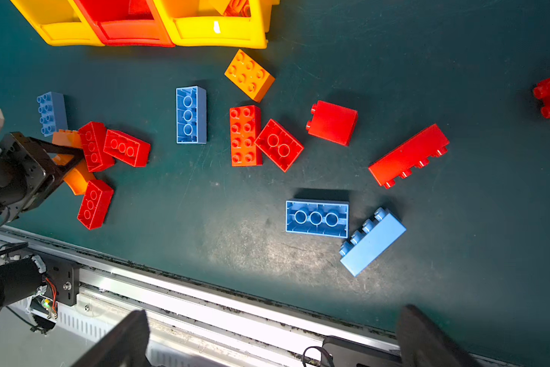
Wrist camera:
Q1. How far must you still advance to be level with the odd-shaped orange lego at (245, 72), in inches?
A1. 10in

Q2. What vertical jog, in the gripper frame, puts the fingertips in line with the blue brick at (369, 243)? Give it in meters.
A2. 0.07m down

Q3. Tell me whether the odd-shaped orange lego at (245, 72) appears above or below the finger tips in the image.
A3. above

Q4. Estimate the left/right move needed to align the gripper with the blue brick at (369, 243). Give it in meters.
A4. 0.10m right

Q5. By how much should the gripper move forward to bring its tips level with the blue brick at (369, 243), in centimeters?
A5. 12cm

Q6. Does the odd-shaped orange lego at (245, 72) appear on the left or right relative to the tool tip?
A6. left

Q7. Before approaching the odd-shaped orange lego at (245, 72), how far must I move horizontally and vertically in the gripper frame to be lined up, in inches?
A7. 1in left and 2in up

